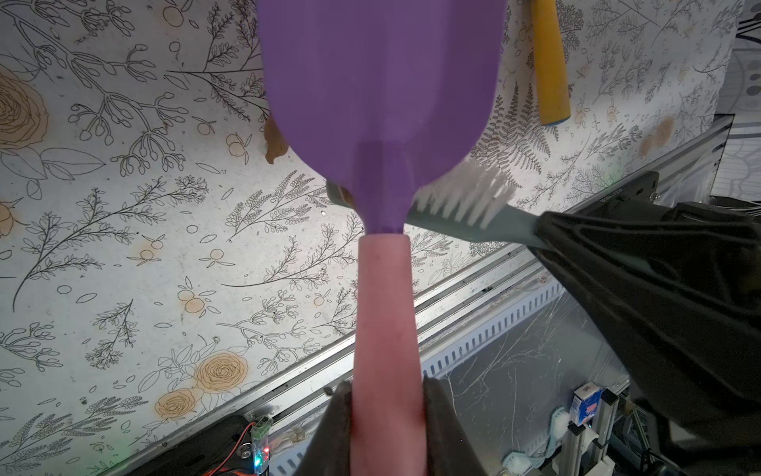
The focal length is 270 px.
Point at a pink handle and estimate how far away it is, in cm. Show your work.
Pixel: (387, 387)
Opposite edges: (354, 354), (418, 354)
Size in pixels = 418 - 354 = 64 px
Physical size: about 1.9 cm
Depth = focal length * physical size / size in pixels = 270 * 1.9 / 64 = 8.0 cm
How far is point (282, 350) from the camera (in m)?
0.247
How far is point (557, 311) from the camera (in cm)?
42.4
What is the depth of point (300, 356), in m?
0.257
